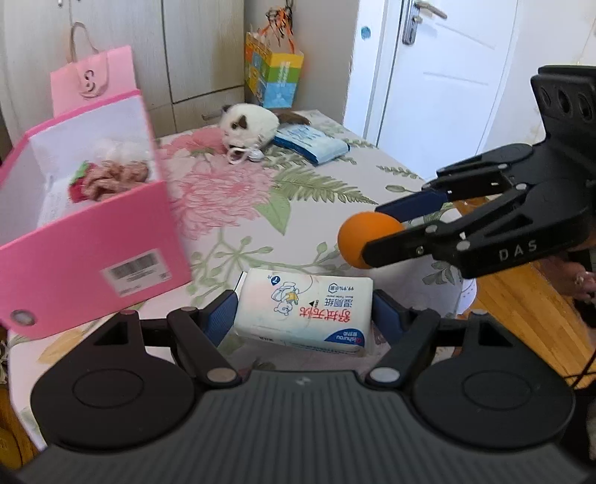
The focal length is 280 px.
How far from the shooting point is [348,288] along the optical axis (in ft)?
0.46

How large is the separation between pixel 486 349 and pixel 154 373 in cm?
9.0

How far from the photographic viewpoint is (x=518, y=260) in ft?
0.34

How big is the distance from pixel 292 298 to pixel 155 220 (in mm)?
107

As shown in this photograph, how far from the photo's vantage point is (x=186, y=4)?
71.7 cm

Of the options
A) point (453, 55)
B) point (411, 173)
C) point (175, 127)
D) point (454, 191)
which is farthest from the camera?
point (175, 127)

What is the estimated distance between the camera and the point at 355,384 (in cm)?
5.6

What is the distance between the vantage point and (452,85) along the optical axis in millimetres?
813

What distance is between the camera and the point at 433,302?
0.773 ft

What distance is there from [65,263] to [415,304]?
0.948 feet

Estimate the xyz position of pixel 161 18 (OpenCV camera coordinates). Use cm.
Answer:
(-51.3, -77.7, 69.7)

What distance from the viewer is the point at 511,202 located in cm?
12.2

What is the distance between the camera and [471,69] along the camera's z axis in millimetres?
801

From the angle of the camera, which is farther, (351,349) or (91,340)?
(351,349)

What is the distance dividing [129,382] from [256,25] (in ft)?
3.95

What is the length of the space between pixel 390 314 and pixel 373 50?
0.72 metres

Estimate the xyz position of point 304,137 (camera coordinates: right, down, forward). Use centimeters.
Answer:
(0.6, -13.9, 40.3)

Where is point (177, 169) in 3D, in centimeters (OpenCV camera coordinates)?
(-17.4, -8.4, 35.8)

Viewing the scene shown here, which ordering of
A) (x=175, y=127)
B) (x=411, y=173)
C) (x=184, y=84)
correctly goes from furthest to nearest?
(x=175, y=127)
(x=184, y=84)
(x=411, y=173)

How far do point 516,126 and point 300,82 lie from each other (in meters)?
1.09

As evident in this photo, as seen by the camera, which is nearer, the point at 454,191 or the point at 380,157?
the point at 454,191

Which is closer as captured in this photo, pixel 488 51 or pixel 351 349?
pixel 351 349

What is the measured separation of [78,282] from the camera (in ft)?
0.51
